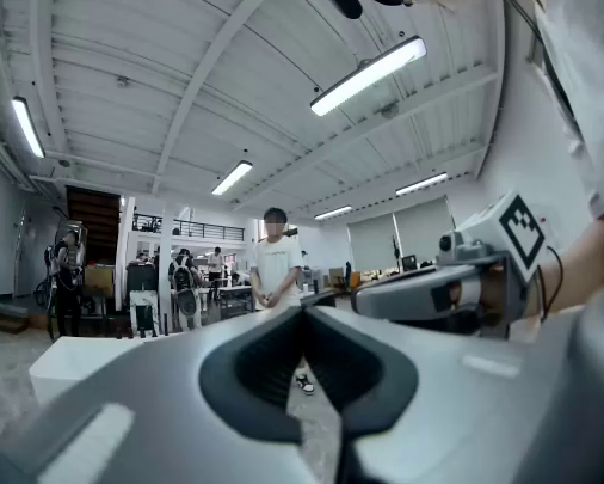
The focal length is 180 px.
In this picture, how far from the camera is the point at (167, 263) (feet)?
9.7 feet.
Who's farther from the camera here, the point at (332, 53) or the point at (309, 120)?
The point at (309, 120).
Which one is closer to the lens, the point at (327, 165) or the point at (177, 163), in this image?
The point at (177, 163).
Compute the norm of the vector from the point at (252, 177) to the point at (133, 188). Give it in feet.
7.7 feet.
